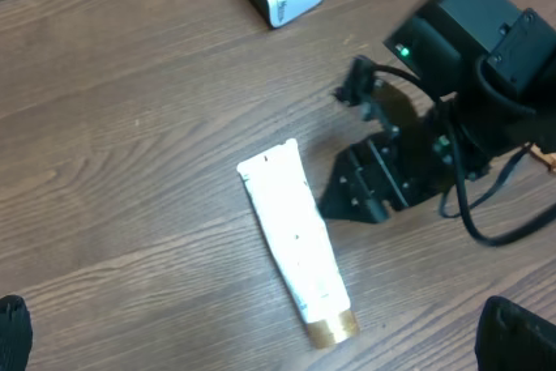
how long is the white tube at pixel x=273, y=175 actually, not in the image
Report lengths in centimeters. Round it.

22 cm.

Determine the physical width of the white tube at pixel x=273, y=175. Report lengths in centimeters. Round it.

6 cm.

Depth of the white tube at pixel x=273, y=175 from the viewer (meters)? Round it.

0.48 m.

